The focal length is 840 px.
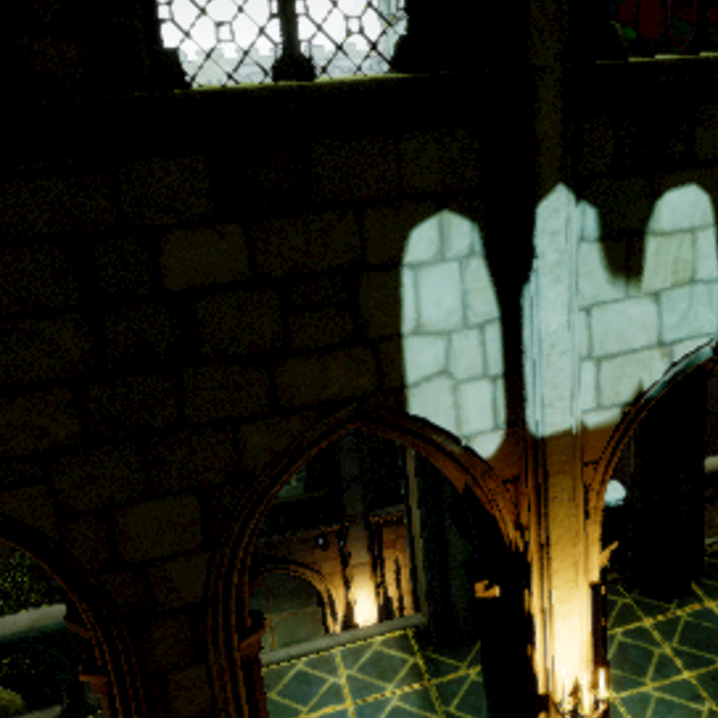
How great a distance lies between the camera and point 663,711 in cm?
941

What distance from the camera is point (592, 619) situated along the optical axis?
292 inches

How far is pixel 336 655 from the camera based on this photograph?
1111cm

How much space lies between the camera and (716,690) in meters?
9.55

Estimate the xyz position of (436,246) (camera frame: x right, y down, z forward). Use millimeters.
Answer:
(581, -811, 5947)

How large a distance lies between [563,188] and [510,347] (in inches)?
49.9

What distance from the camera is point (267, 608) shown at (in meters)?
26.6

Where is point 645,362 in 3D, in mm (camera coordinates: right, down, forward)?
(2326, 27, 6573)

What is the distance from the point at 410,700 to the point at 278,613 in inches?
658

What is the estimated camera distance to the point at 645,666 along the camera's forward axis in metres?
10.1

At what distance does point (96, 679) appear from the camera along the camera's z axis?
6762 mm

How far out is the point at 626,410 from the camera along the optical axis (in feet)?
21.9

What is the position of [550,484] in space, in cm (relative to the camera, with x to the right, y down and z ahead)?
(153, 97, 659)

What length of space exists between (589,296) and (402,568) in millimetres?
16083

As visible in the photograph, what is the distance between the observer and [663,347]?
6.55 meters

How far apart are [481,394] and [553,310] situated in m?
0.85
